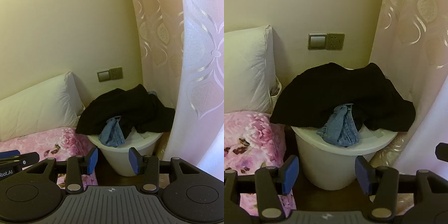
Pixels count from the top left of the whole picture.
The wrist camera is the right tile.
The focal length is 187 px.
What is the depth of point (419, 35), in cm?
56.4
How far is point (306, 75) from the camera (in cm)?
83.4
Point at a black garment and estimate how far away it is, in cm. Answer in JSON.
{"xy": [343, 94], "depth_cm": 58.7}
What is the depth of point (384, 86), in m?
0.645
